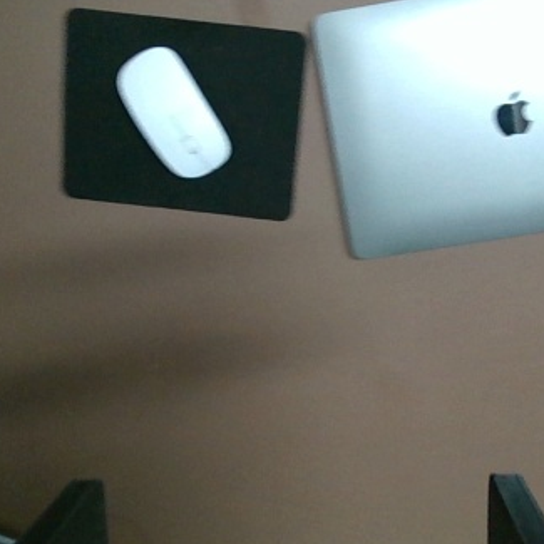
how much do we translate the arm in the plane at right angles to the fingers to target the laptop
I need it in meters. Leave out the unit. Count right and down as positive.
Answer: (0.149, -0.144)
In the approach direction, what's the distance between the fingertips and the laptop? I need it in meters. Leave out the unit.
Answer: 0.398
